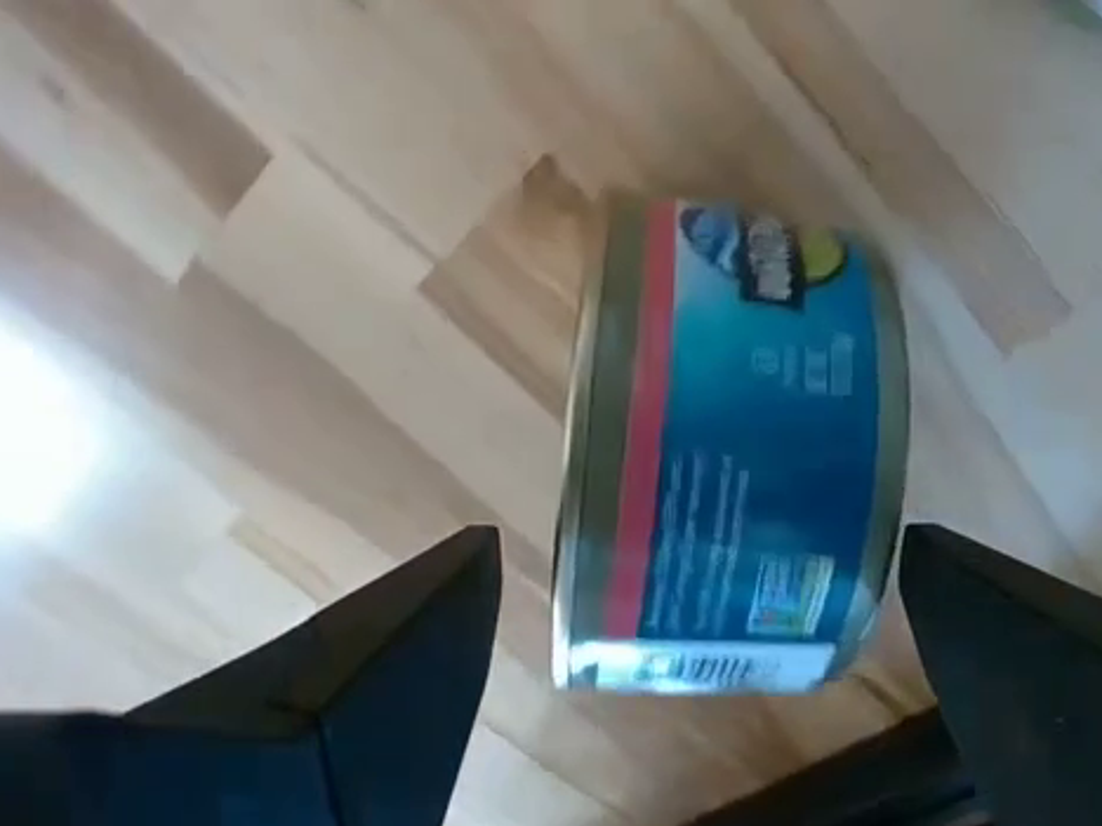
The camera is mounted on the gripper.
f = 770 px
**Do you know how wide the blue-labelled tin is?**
about 45mm

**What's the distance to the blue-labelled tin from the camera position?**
about 98mm

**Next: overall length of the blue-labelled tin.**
about 72mm

